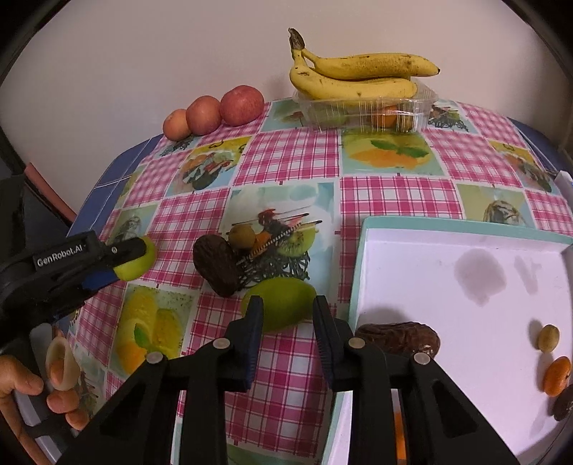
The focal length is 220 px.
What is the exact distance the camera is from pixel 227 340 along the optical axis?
0.251 feet

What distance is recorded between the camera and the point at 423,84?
19.8cm

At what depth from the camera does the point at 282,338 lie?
0.156 metres

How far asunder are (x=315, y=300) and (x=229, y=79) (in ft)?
1.487

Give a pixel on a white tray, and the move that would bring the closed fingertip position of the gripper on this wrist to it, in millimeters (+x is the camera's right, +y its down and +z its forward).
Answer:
(466,286), offset (144, -4, 1)

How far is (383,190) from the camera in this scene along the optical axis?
0.631 ft

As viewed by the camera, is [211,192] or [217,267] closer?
[217,267]

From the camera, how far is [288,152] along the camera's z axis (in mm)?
255

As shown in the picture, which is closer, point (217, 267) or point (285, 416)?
point (285, 416)

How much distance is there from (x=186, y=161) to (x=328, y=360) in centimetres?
35.5

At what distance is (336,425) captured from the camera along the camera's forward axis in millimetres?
93

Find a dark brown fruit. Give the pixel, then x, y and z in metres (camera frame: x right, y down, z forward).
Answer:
(217, 268), at (-0.056, 0.019, 0.173)

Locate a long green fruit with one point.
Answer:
[283,304]

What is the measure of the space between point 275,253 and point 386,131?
217mm

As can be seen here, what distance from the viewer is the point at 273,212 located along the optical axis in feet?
0.710

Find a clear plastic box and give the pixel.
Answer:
(365, 111)

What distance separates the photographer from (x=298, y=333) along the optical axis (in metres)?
0.155

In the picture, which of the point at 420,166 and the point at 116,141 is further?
the point at 116,141

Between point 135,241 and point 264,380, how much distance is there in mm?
158

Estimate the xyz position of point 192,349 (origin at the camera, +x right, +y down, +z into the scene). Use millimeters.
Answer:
(-82, 92, 166)

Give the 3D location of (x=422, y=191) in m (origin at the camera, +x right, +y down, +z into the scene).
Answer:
(0.133, -0.052, 0.179)
